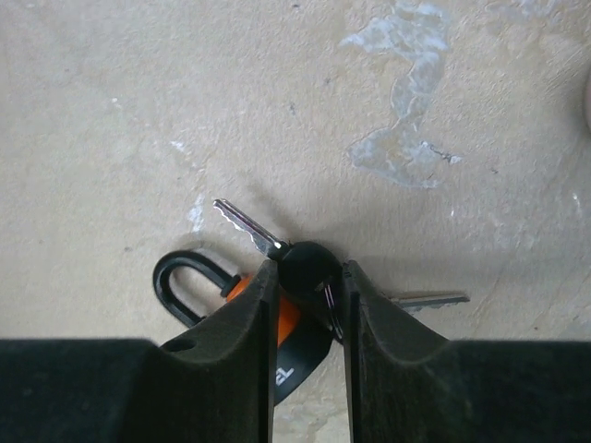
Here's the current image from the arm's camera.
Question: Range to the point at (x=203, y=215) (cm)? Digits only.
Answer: 16.0

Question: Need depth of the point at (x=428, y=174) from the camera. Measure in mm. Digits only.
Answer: 138

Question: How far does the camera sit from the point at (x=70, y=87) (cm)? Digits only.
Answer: 15.3

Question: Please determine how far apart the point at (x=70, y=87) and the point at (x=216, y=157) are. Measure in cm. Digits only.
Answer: 6.0

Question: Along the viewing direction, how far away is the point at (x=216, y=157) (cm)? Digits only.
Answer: 15.1

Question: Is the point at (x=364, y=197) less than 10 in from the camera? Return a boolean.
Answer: True

